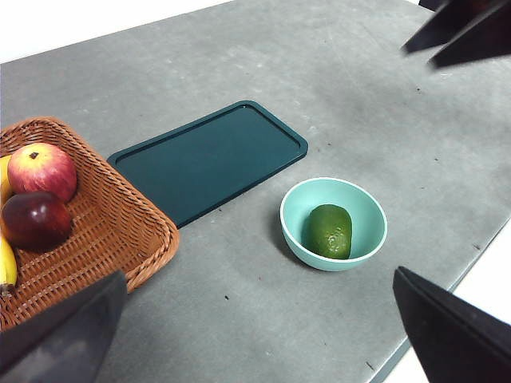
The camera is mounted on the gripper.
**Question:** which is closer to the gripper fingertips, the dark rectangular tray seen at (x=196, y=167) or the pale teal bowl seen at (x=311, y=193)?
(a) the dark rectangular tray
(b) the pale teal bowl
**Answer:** (b)

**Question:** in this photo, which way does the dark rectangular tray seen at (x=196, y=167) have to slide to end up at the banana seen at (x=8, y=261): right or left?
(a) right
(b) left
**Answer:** (b)

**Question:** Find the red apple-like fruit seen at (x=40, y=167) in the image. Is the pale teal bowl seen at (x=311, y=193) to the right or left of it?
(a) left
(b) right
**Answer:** (b)

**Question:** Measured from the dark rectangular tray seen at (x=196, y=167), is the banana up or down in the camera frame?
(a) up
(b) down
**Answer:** (b)

